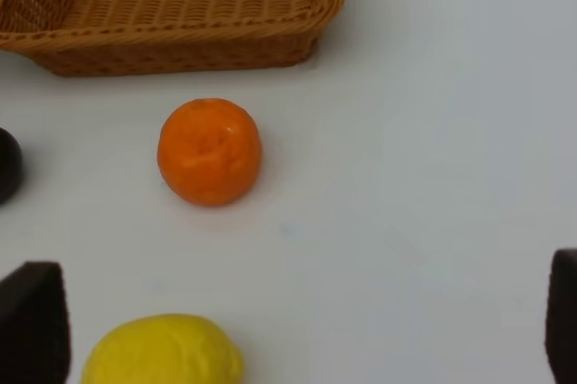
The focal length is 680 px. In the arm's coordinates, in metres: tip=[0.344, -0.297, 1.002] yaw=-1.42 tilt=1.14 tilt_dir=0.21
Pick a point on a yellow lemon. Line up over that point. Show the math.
Yellow lemon: pixel (166, 349)
Spot straight below the gripper: below the image
Offset right in the image: about -0.083 m
Offset up in the image: about 0.090 m
Image right, in the arm's axes = (cos(yaw), sin(yaw)) = (cos(-1.42), sin(-1.42)) = (0.150, -0.989)
Image up, in the arm's axes = (-sin(yaw), cos(yaw)) = (0.989, 0.150)
Move = offset right * image right + offset up * image up = -0.083 * (0.150, -0.989) + 0.090 * (0.989, 0.150) = (0.077, 0.096) m
Target = tip + move = (0.344, -0.297) + (0.077, 0.096) = (0.421, -0.201) m
Distance to move = sqrt(0.077^2 + 0.096^2) = 0.123 m
Lined up already (within 0.02 m)? 0.123 >= 0.02, so no
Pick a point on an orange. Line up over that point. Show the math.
Orange: pixel (209, 148)
Spot straight below the gripper: below the image
Offset right in the image: about -0.072 m
Offset up in the image: about 0.227 m
Image right, in the arm's axes = (cos(yaw), sin(yaw)) = (cos(-1.42), sin(-1.42)) = (0.150, -0.989)
Image up, in the arm's axes = (-sin(yaw), cos(yaw)) = (0.989, 0.150)
Move = offset right * image right + offset up * image up = -0.072 * (0.150, -0.989) + 0.227 * (0.989, 0.150) = (0.214, 0.105) m
Target = tip + move = (0.344, -0.297) + (0.214, 0.105) = (0.558, -0.192) m
Distance to move = sqrt(0.214^2 + 0.105^2) = 0.238 m
Lined up already (within 0.02 m)? 0.238 >= 0.02, so no
